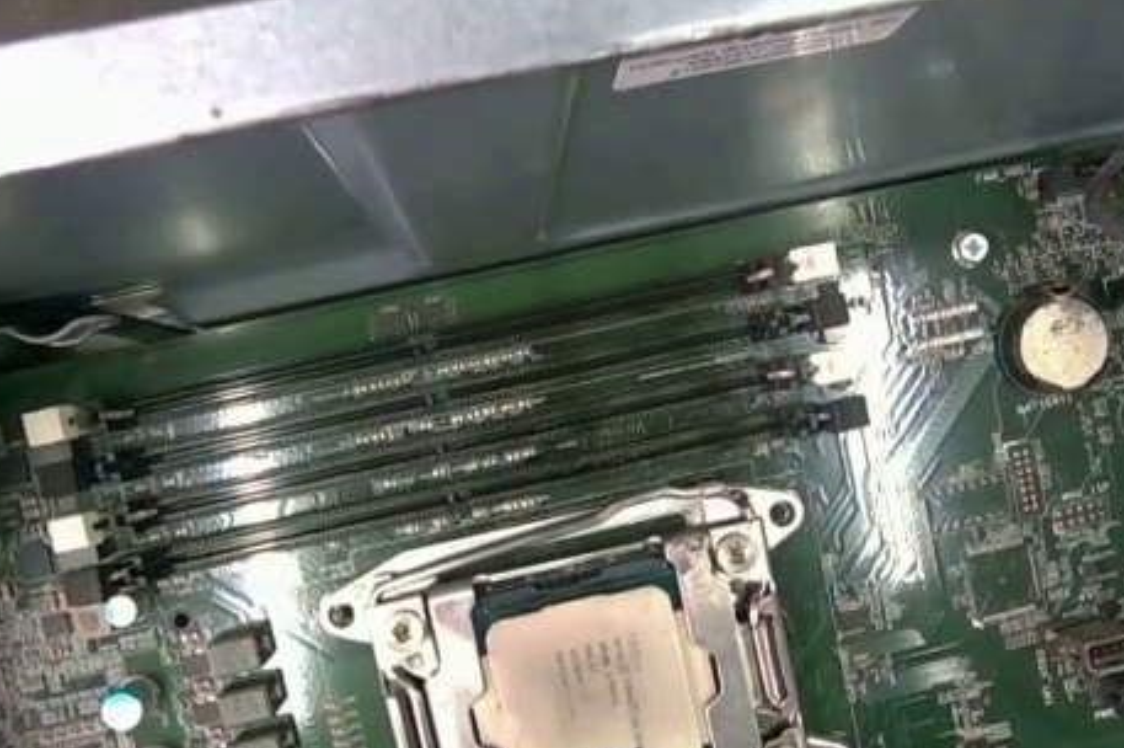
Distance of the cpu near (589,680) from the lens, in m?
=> It's about 0.201 m away.
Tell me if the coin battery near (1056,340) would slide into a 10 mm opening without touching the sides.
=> No.
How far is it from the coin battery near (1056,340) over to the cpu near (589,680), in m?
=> Close to 0.123 m.
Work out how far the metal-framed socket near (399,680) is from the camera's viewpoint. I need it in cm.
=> Depth: 20.1 cm.
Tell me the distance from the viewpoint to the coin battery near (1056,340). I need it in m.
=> About 0.207 m from the camera.
